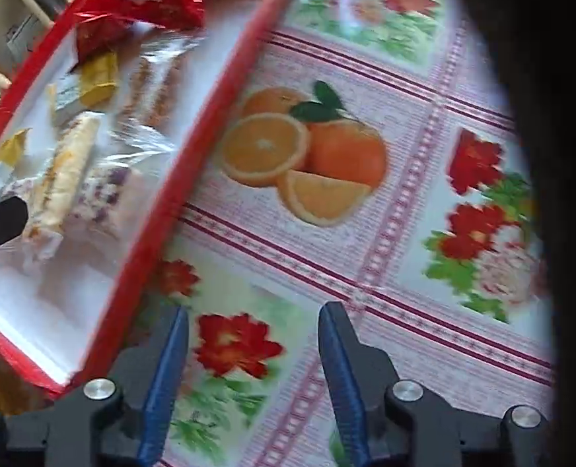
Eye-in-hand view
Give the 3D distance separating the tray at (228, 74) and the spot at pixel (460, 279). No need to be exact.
15 centimetres
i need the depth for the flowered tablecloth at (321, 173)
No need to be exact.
20 centimetres
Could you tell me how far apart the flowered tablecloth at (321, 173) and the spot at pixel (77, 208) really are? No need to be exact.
13 centimetres
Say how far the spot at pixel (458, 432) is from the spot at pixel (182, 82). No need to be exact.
22 centimetres
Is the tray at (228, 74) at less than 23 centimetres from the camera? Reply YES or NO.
YES
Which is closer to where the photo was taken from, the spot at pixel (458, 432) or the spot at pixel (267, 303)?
The spot at pixel (458, 432)
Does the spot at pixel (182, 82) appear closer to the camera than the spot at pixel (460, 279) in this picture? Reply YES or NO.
NO
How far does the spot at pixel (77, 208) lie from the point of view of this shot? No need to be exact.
19 centimetres
